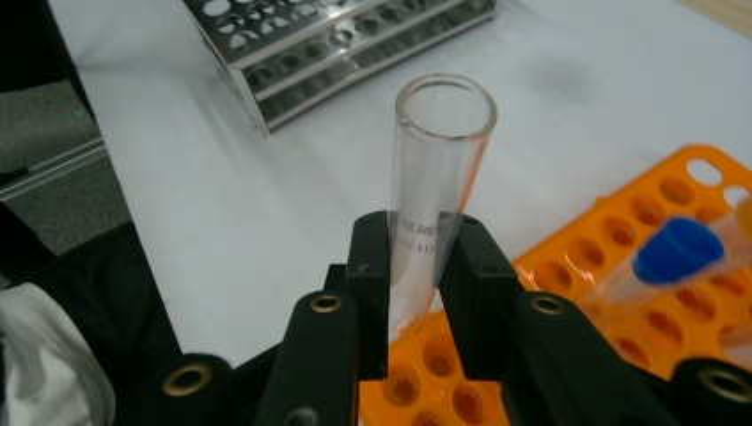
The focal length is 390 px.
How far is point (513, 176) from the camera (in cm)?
27.4
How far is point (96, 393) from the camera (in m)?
0.32
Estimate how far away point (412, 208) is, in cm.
7.6
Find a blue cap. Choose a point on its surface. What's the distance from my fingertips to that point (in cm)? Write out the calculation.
Where the fingertips would meet: at (405, 242), depth ~ 11.2 cm
Blue cap: at (681, 249), depth ~ 10.6 cm
Ahead = object depth - fingertip depth = 10.6 - 11.2 = -0.6 cm
Right of the fingertips ~ 7.7 cm
Down from the fingertips ~ 0.2 cm
Total distance = sqrt(ahead**2 + right**2 + down**2) = sqrt((-0.6)**2 + 7.7**2 + 0.2**2) = 7.7 cm
